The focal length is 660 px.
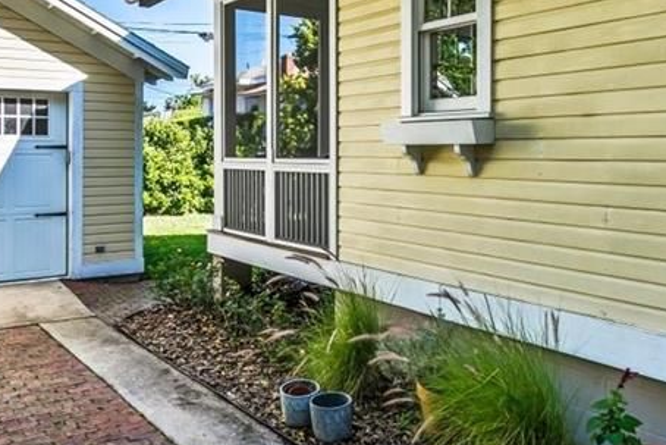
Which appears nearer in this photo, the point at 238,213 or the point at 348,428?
the point at 348,428

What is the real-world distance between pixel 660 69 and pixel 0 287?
306 inches

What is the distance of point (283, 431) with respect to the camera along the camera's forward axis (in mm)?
4381

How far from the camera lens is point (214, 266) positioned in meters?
7.65

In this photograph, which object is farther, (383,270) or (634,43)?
(383,270)

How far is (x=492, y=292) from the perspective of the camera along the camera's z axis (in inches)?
177

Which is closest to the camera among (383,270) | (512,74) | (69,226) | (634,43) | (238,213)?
(634,43)

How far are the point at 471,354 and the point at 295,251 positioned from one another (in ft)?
8.75

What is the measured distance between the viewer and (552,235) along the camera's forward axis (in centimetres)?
410

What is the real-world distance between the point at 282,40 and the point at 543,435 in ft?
15.8

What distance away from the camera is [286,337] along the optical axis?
18.2ft

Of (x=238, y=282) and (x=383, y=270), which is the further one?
(x=238, y=282)

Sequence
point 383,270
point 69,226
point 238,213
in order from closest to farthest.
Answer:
1. point 383,270
2. point 238,213
3. point 69,226

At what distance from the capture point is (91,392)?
502 centimetres

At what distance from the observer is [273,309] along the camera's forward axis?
6.48m

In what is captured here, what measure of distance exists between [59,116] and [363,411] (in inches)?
245

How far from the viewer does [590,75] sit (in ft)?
12.4

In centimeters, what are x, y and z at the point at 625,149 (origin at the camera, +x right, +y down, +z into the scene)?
(155, -41, 367)

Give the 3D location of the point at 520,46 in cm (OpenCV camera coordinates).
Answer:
(115, -111, 416)

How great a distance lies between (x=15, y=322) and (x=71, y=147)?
9.09 ft

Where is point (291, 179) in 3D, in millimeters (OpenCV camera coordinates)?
(-430, -435, 6470)

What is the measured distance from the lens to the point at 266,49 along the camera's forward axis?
6679 mm

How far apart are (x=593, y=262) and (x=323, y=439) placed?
190 cm
